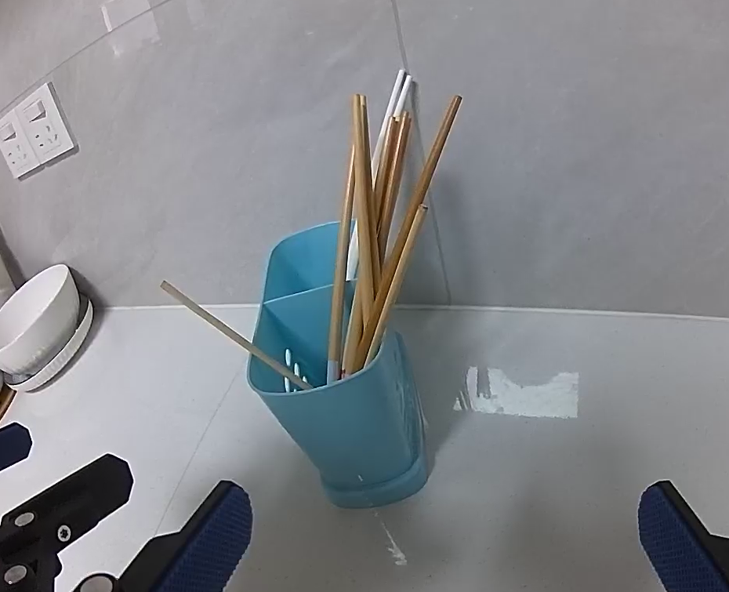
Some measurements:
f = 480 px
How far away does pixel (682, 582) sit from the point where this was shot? 63 mm
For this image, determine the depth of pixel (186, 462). 384 mm
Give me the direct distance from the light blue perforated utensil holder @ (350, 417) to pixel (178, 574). 178 mm
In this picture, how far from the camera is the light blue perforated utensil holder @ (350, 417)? 246 mm
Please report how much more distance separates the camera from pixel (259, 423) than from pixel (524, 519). 125 mm
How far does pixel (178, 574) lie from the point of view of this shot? 71 mm
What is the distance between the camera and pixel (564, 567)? 238 mm
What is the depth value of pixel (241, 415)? 409 mm
